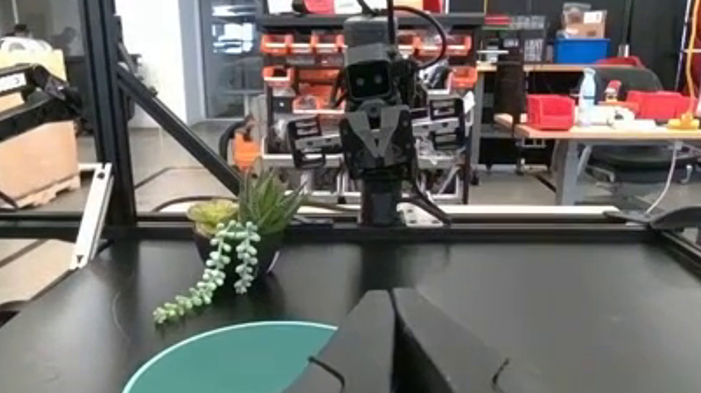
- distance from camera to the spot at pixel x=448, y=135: 60.5 cm
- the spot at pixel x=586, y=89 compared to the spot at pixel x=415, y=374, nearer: the spot at pixel x=415, y=374
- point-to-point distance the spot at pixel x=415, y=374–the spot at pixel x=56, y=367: 45.8 cm
